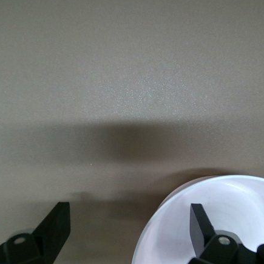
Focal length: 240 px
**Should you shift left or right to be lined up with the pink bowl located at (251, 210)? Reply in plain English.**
The pink bowl located at (251, 210) lies to the gripper's right.

